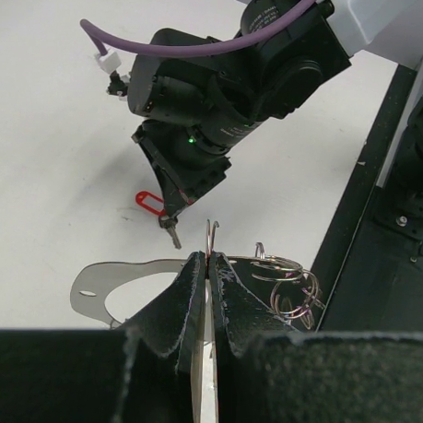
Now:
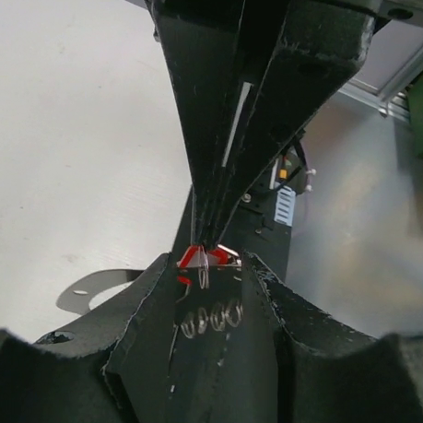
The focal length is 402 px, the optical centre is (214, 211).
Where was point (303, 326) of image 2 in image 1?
on the gripper
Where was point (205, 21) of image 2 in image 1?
moved
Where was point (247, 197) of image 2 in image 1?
[403, 220]
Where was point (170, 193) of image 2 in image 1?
[315, 207]
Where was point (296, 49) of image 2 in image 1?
moved
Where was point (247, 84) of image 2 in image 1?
moved
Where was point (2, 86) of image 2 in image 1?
hidden
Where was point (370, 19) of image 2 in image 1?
moved
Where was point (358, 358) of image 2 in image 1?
on the gripper
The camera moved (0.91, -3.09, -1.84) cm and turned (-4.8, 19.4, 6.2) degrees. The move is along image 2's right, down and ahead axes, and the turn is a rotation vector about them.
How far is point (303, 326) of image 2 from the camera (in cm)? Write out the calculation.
Same point in image 1: it moves with the camera, so can't triangulate
Estimated depth ≈ 8.0 cm
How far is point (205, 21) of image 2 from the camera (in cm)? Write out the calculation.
Same point in image 1: it moved, so can't triangulate
Estimated depth ≈ 10.0 cm
